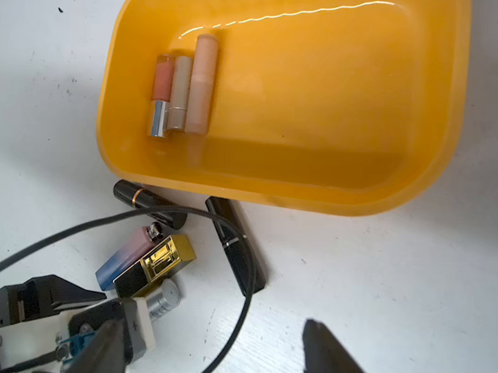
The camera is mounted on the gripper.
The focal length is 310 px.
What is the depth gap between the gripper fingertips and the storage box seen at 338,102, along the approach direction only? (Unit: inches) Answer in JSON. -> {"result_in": 6.4}
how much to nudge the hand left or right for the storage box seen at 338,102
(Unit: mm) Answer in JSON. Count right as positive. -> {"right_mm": 95}
